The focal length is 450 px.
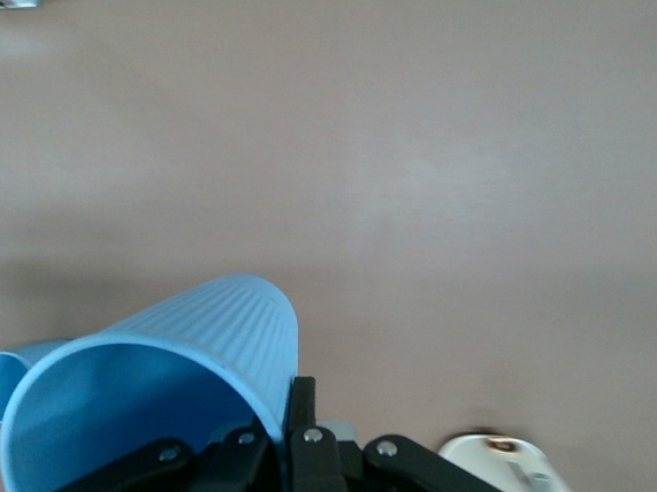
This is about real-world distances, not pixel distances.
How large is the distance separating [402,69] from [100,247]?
460 millimetres

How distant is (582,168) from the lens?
21.77 inches

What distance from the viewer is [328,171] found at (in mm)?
570

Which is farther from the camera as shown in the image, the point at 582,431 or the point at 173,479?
the point at 582,431

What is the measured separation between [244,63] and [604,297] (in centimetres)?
54.4

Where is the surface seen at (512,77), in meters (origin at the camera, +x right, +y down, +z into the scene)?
(0.228, -0.209, 0.550)

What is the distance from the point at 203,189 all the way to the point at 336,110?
0.201 metres

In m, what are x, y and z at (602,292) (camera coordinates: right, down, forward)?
(0.343, 0.058, 0.562)

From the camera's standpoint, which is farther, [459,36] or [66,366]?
[459,36]

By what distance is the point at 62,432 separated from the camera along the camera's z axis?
145mm

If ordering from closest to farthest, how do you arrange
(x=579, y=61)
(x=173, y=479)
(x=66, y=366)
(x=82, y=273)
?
1. (x=173, y=479)
2. (x=66, y=366)
3. (x=579, y=61)
4. (x=82, y=273)

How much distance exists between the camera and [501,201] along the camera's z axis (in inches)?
22.10

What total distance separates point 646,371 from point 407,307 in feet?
1.010

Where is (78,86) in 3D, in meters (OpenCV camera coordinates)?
(-0.334, -0.213, 0.580)

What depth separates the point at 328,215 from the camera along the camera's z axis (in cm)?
57.4

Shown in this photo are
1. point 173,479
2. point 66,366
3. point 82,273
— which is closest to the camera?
point 173,479

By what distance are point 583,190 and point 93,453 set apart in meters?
0.583

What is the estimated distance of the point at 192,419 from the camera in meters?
0.196

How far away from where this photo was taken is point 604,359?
0.567 meters

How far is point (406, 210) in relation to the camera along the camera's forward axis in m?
0.568

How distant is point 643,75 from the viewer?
54.1 centimetres

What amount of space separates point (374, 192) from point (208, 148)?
22.3 centimetres

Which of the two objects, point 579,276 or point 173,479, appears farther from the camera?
point 579,276
